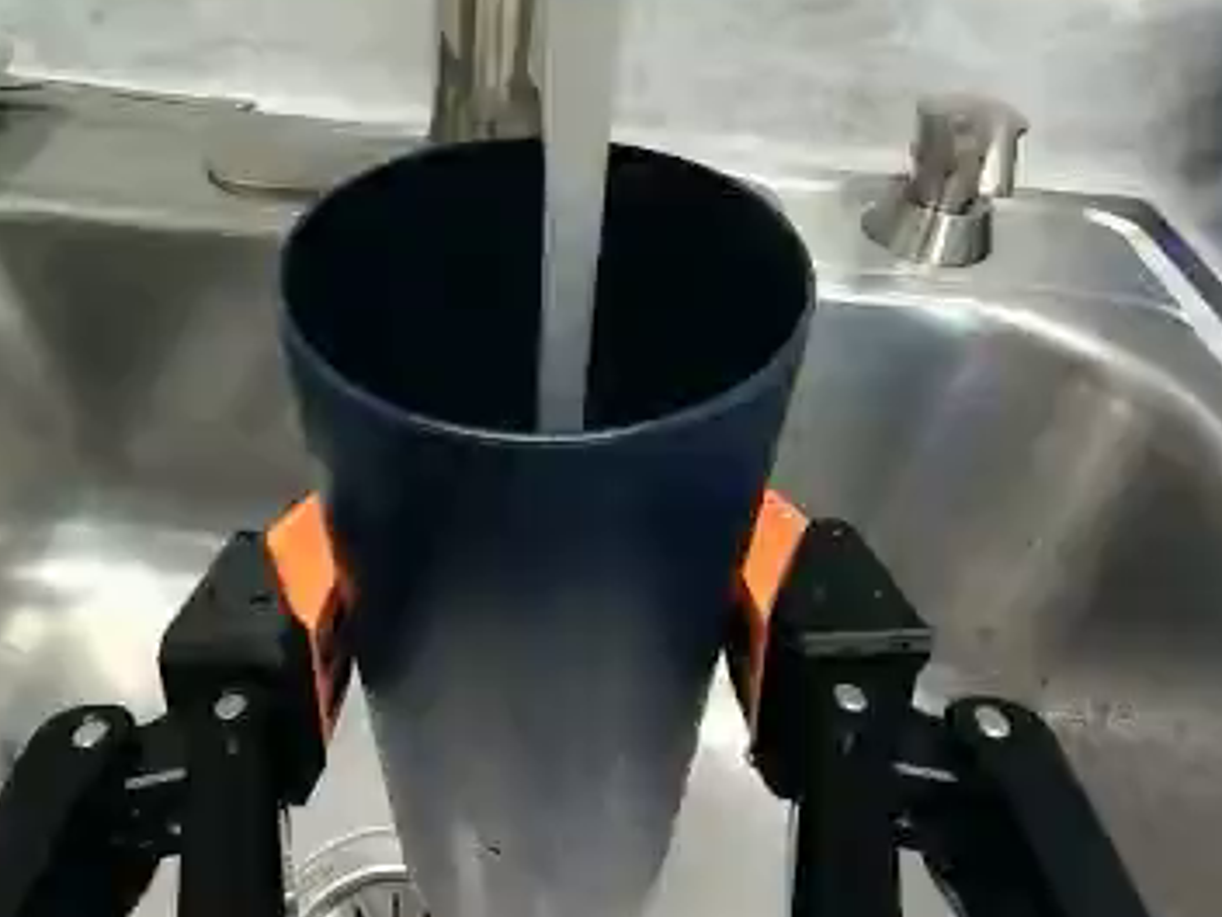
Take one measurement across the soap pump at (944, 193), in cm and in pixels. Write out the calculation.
Physical span ≈ 6.9 cm
Edge pixels: (913, 260), (991, 98)
Span in the image = sqrt((991 - 913)^2 + (260 - 98)^2) = 180 px
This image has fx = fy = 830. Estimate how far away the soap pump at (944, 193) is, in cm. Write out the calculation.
Distance from the camera = focal length * physical span / span in the image = 830 * 6.9 / 180 = 31.8 cm
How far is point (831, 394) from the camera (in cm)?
35.4
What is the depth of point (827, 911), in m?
0.095
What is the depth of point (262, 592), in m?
0.133
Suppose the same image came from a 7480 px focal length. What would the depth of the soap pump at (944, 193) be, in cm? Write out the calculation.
Distance from the camera = focal length * physical span / span in the image = 7480 * 6.9 / 180 = 286.7 cm
